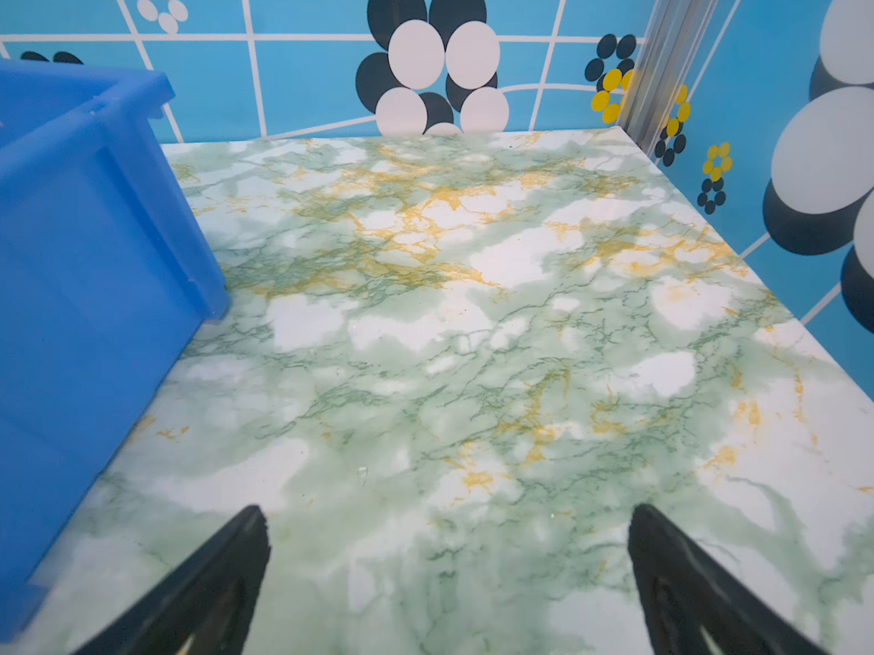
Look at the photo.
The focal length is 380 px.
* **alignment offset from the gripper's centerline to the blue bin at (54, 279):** left: 14.0cm and up: 3.8cm
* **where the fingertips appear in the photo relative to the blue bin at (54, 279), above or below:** below
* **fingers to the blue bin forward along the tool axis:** 6.4cm
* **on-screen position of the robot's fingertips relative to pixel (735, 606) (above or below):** above
